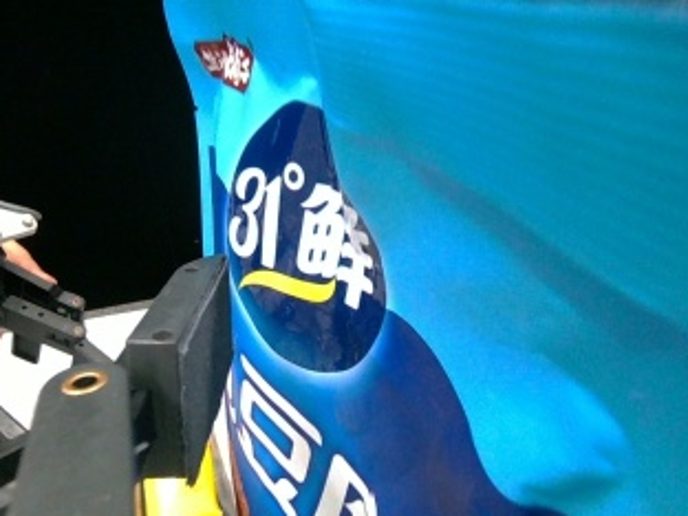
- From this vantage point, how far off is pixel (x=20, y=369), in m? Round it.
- Somewhere near 0.36 metres.
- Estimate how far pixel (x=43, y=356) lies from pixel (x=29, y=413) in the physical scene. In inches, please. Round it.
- roughly 2 inches
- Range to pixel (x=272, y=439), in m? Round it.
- Around 0.14 metres.
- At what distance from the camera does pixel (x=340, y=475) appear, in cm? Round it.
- Depth: 10 centimetres.
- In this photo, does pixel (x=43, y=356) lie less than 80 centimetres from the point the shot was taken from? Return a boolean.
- True
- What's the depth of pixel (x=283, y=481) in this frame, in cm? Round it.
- Somewhere near 13 centimetres.
